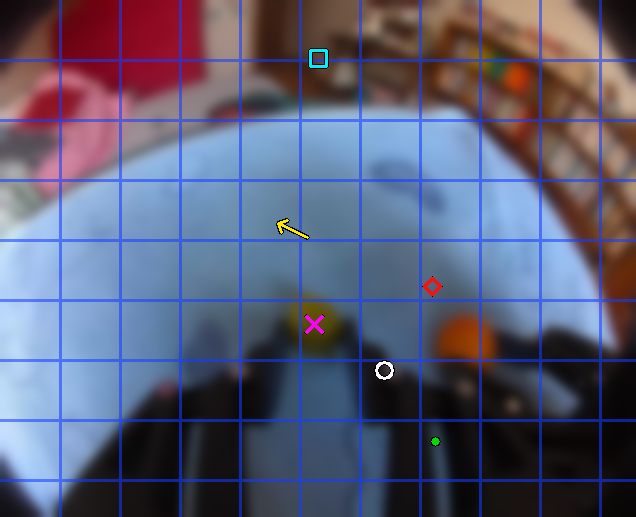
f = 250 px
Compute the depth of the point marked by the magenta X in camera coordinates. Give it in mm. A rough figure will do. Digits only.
109
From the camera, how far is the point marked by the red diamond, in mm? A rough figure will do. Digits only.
157
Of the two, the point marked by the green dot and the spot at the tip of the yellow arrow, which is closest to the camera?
point marked by the green dot
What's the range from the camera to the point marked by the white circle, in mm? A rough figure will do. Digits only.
78
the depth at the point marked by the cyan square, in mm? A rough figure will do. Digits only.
2635
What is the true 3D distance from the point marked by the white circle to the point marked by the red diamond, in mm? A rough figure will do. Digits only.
100
